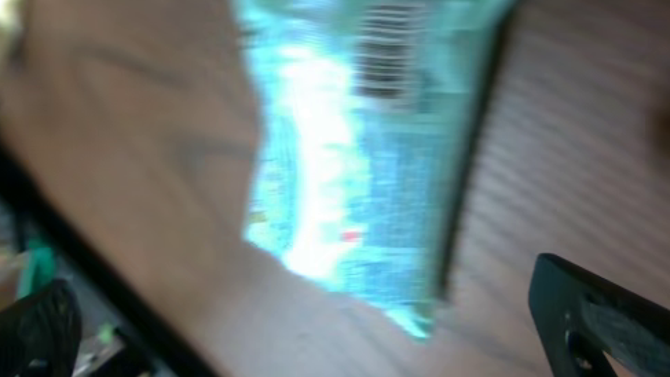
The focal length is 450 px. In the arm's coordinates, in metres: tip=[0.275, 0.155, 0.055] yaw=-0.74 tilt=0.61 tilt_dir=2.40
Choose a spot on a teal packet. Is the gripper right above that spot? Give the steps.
Teal packet: pixel (368, 21)
Where the gripper would land: (384, 204)
Error right in the picture ~ -0.010 m
Error up in the picture ~ 0.051 m
Picture right, in the arm's axes = (cos(yaw), sin(yaw)) = (cos(-0.74), sin(-0.74)) = (0.738, -0.674)
Picture up, in the arm's axes = (-sin(yaw), cos(yaw)) = (0.674, 0.738)
Move = error right * picture right + error up * picture up = -0.010 * (0.738, -0.674) + 0.051 * (0.674, 0.738) = (0.027, 0.044) m
Target = tip + move = (0.275, 0.155) + (0.027, 0.044) = (0.302, 0.199) m
Distance to move = sqrt(0.027**2 + 0.044**2) = 0.052 m
Lined up (within 0.02 m)? 0.052 >= 0.02, so no
